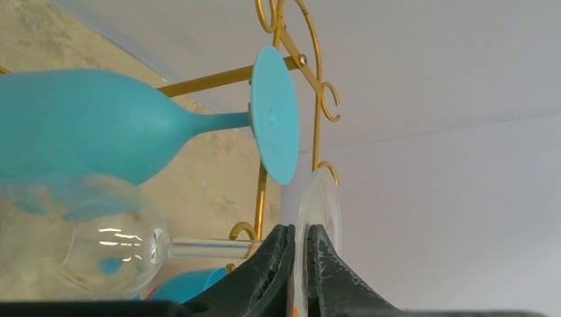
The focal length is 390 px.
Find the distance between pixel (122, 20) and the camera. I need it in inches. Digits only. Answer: 21.3
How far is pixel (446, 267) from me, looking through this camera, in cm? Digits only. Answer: 76.3
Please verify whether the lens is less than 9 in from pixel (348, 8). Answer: nope
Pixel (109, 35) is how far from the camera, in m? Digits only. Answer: 0.566
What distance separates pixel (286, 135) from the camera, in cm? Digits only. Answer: 22.9
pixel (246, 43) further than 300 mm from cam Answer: yep
